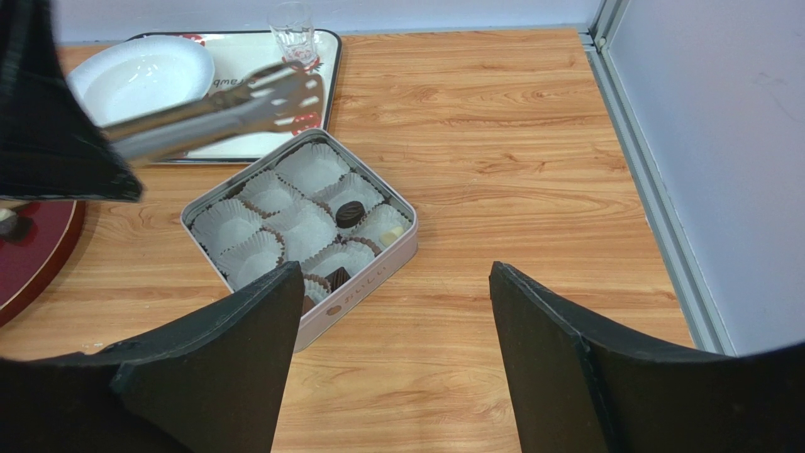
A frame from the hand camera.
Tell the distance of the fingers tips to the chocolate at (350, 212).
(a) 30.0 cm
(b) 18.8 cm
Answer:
a
